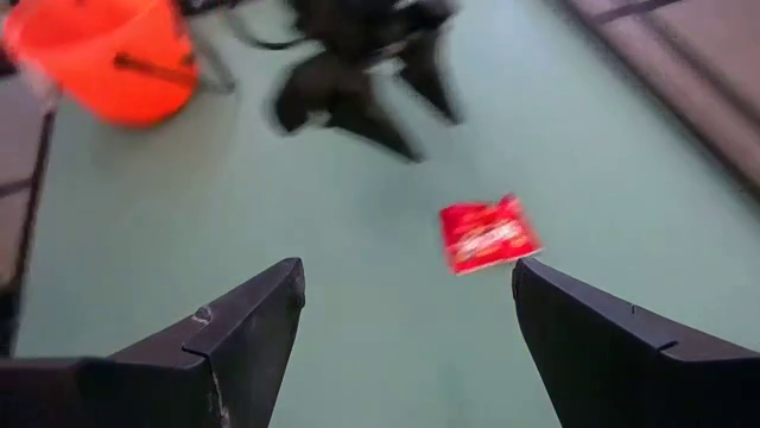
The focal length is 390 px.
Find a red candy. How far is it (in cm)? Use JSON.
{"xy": [489, 235], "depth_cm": 37.7}
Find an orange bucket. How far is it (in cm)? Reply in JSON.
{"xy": [109, 46], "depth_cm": 40.1}
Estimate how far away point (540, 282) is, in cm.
9.0
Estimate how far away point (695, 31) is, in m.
0.498
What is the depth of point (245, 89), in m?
0.532
